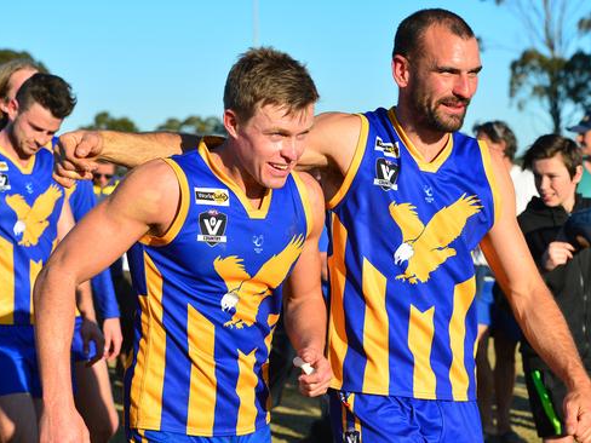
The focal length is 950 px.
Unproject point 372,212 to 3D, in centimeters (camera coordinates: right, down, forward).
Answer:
(31, -4, 382)

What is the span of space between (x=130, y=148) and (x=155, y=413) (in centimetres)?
106

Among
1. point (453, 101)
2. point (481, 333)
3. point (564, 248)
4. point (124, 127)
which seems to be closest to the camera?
point (453, 101)

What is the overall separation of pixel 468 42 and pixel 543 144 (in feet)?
6.68

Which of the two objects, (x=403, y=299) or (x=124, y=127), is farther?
(x=124, y=127)

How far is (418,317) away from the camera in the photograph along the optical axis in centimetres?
381

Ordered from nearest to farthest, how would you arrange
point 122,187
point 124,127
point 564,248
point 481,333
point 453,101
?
point 122,187, point 453,101, point 564,248, point 481,333, point 124,127

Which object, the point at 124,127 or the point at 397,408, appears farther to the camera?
the point at 124,127

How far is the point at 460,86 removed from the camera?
12.6 feet

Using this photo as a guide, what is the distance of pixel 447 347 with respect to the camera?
386 centimetres

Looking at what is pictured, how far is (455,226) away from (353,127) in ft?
1.91

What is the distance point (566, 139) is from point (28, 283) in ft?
10.9

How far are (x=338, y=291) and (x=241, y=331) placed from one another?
1.80ft

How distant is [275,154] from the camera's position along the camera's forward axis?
10.9 feet

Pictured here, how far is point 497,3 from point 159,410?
4489 cm

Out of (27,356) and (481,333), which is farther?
(481,333)

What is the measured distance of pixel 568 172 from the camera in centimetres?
574

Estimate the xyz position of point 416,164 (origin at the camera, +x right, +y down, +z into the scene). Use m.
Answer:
(0.49, -0.23, 3.89)

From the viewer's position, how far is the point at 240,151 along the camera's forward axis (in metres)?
3.44

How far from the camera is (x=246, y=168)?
3428 millimetres

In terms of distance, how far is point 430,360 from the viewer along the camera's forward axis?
3.83m

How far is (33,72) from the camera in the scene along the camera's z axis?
19.9ft

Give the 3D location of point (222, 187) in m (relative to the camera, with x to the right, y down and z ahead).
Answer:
(-0.27, -0.13, 3.45)
